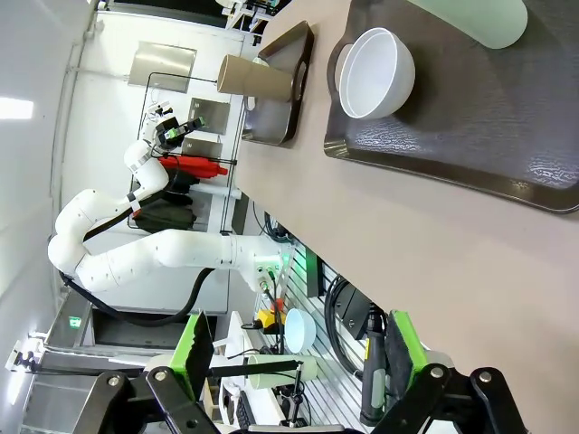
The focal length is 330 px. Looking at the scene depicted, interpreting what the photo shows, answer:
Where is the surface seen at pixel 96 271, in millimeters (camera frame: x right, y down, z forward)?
(-556, 132, 804)

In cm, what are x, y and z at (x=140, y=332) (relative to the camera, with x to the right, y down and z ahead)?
(-231.5, 162.8, 441.8)

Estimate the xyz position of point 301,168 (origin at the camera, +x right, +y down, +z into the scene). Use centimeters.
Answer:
(1.6, -10.8, 62.3)

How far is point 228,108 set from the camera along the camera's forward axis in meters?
4.071

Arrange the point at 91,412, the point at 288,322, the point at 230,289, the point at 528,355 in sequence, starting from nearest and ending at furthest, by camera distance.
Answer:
the point at 91,412 < the point at 528,355 < the point at 288,322 < the point at 230,289

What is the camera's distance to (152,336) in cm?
449.4

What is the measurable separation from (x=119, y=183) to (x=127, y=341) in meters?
2.349

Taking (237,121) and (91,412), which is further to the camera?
(237,121)

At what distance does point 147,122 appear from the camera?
93.4 centimetres

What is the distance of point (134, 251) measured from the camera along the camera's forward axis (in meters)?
0.837

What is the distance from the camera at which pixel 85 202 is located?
82.7cm

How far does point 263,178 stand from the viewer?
82.7 centimetres

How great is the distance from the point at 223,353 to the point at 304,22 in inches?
46.53

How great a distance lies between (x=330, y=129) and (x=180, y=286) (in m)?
4.349

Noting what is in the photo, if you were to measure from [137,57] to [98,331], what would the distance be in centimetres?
384.8

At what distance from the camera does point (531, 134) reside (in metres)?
0.207

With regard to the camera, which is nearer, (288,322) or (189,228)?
(288,322)

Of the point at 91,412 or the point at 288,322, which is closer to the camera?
the point at 91,412

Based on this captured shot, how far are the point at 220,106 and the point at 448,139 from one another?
4149 millimetres

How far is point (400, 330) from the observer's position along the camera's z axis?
114 millimetres

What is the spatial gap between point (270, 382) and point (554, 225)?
678 mm

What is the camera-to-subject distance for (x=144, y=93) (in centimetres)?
356.8

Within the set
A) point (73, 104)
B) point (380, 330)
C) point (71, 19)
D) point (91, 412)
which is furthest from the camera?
point (73, 104)
